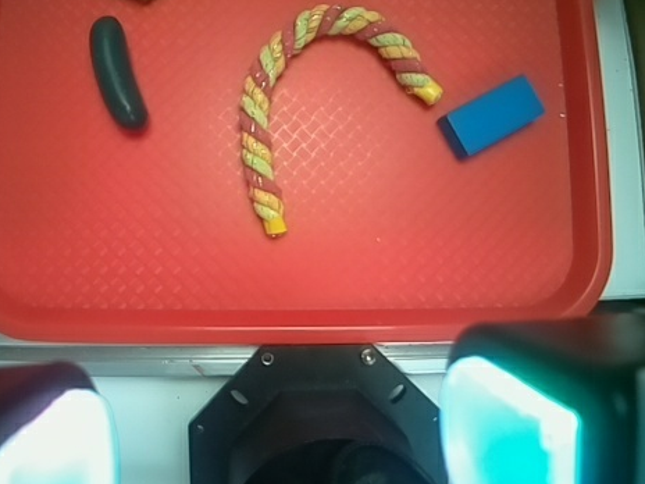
How far from the camera would you say the spot at x=548, y=146 is?
=> 0.303 meters.
i need the depth for the spot at x=107, y=374
=> 0.279 meters.
How far is the spot at x=274, y=295 from me, looking through this camera?
=> 0.282 meters.
Depth estimate for the spot at x=449, y=34, please.
=> 0.297 meters.
Does the spot at x=67, y=50 lie beyond 0.2 meters of the camera? (yes/no)
=> Yes.
distance from camera to the spot at x=516, y=246?
=> 0.299 meters.
What's the distance between the spot at x=67, y=50 and the spot at x=107, y=374?
=> 0.209 meters.
What's the z-distance of the spot at x=548, y=35 from the camera?
=> 0.305 meters.
